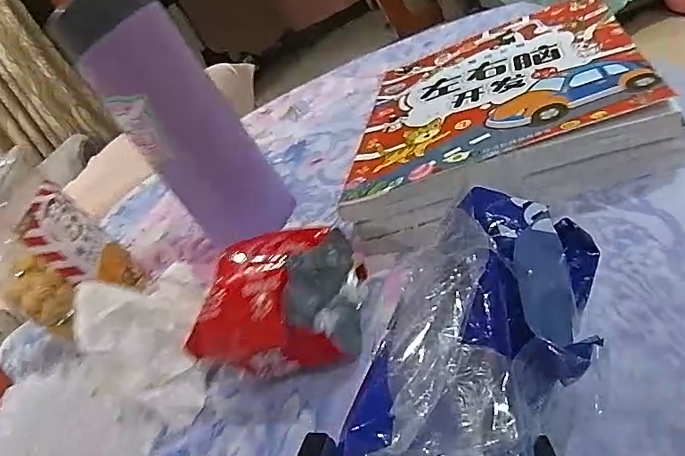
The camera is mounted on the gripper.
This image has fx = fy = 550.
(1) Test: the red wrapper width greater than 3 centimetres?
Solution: yes
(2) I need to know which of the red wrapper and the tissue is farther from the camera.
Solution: tissue
